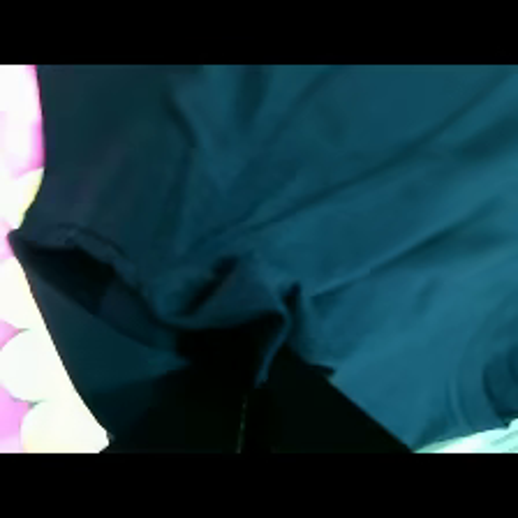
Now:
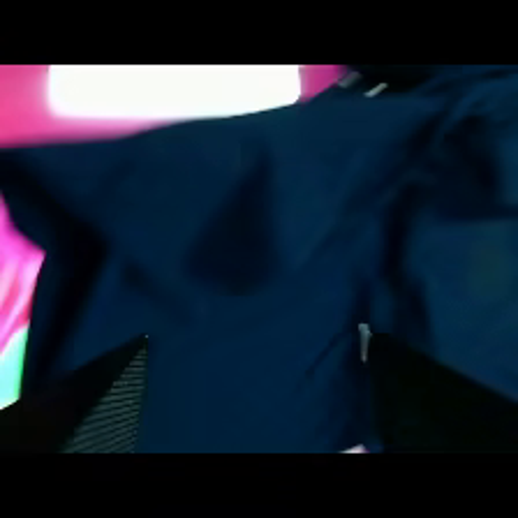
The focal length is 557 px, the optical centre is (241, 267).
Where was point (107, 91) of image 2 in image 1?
out of view
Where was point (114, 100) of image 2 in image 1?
out of view
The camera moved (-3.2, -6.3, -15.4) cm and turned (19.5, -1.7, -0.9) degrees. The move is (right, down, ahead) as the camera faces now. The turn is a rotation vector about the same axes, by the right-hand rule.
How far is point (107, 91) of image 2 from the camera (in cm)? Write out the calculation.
Same point in image 1: out of view, so can't triangulate
Depth by eye ~ 32.7 cm
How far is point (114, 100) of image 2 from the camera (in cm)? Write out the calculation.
Same point in image 1: out of view, so can't triangulate
Depth by eye ~ 32.9 cm
